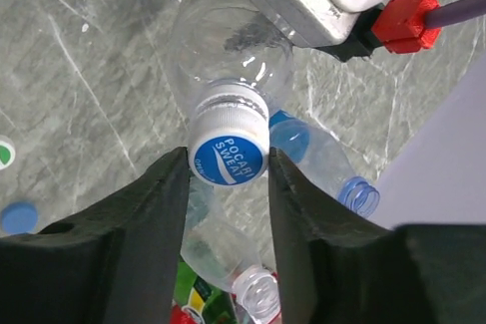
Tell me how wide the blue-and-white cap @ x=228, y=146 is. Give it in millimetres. 28
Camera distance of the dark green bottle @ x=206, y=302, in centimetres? 41.8
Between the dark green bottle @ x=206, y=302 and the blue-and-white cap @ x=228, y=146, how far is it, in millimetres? 345
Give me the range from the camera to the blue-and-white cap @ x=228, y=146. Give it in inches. 5.3
